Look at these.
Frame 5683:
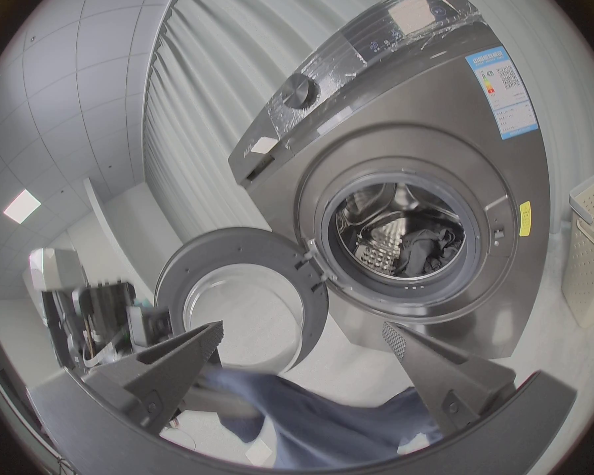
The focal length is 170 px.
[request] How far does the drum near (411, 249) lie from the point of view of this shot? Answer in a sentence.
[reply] The depth is 461mm.
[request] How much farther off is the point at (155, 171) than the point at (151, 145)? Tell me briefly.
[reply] Estimated 383mm.
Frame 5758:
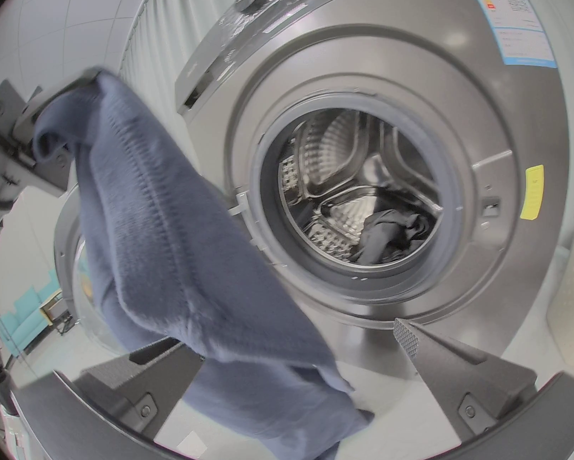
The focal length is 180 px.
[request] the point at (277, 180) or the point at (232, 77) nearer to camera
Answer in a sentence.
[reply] The point at (232, 77) is nearer the lens.
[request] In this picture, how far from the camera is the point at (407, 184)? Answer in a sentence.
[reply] The depth is 404mm.
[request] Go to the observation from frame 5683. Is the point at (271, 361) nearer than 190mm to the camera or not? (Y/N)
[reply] N
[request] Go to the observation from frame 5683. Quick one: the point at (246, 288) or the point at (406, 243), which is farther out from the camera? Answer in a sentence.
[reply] The point at (406, 243) lies farther out.
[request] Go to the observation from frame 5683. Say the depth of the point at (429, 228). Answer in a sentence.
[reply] The point at (429, 228) sits about 414mm away.
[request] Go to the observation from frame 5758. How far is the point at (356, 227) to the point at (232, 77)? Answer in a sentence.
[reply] The distance is about 506mm.
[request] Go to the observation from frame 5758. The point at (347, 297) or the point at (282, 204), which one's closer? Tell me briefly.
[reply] Looks like the point at (347, 297).
